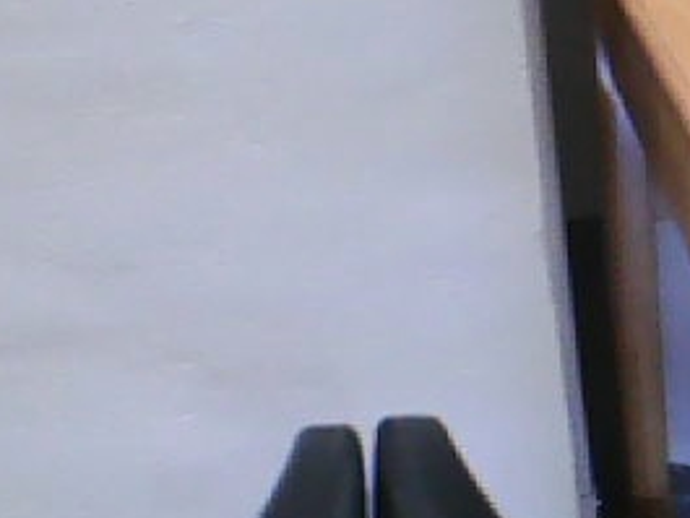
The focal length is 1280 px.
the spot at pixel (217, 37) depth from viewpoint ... 763 mm.
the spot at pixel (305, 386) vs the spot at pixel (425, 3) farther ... The spot at pixel (305, 386).
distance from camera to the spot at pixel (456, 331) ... 882 mm.
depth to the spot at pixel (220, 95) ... 783 mm.
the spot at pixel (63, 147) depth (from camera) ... 799 mm.
